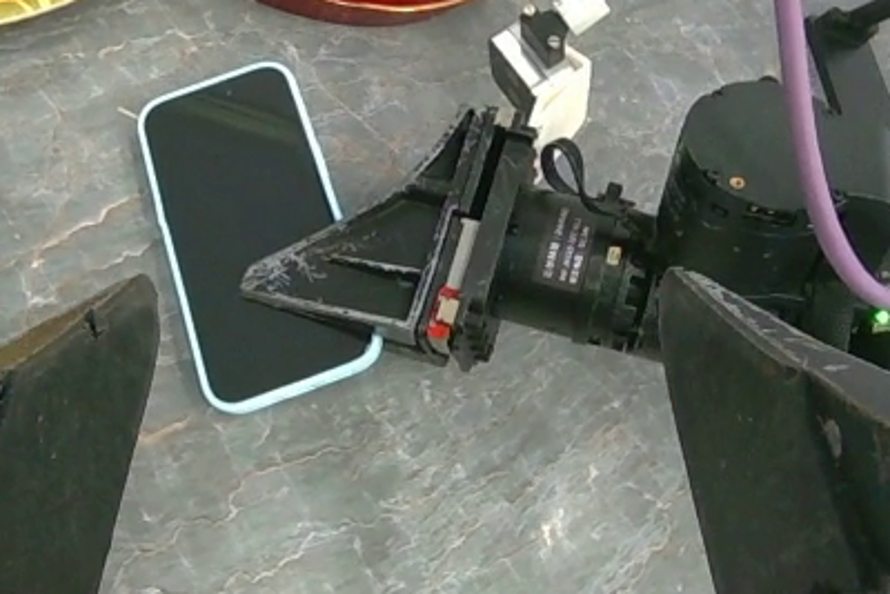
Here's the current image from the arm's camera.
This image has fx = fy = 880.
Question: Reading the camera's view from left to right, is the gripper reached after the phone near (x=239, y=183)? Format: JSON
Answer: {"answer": "yes"}

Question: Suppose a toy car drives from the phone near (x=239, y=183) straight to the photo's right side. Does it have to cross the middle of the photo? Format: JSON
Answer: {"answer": "yes"}

